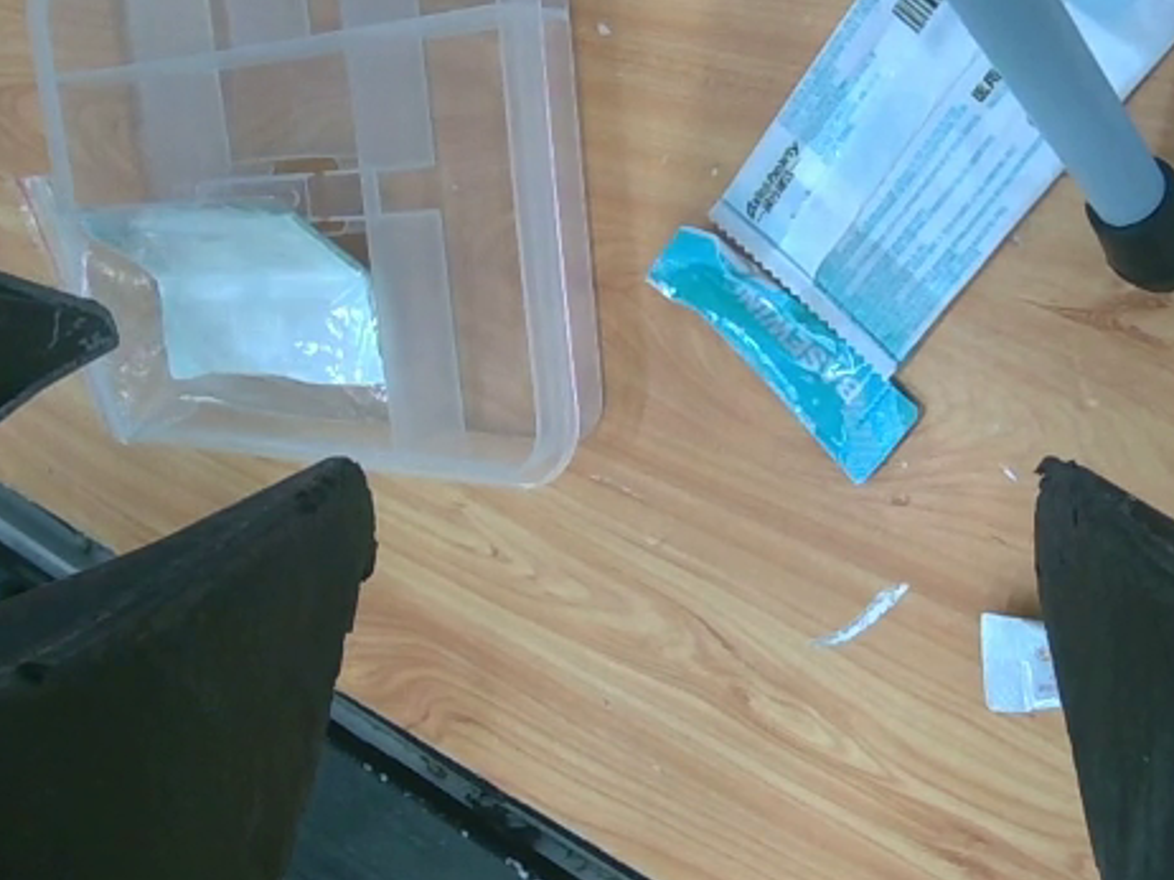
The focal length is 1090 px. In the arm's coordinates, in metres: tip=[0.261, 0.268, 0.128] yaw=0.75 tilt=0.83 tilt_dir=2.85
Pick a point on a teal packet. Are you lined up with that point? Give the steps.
Teal packet: at (844, 400)
Going straight down, the gripper lands at: (952, 351)
Error right in the picture ≈ -0.025 m
Error up in the picture ≈ -0.014 m
Picture right, in the arm's axes = (cos(yaw), sin(yaw)) = (cos(0.75), sin(0.75)) = (0.732, 0.682)
Picture up, in the arm's axes = (-sin(yaw), cos(yaw)) = (-0.682, 0.732)
Move = error right · picture right + error up · picture up = -0.025 · (0.732, 0.682) + (-0.014) · (-0.682, 0.732) = (-0.009, -0.027) m
Goal = tip + move = (0.261, 0.268) + (-0.009, -0.027) = (0.252, 0.241) m
Length of the move = √((-0.009)² + (-0.027)²) = 0.028 m
Lined up (within 0.02 m)? 0.028 ≥ 0.02, so no
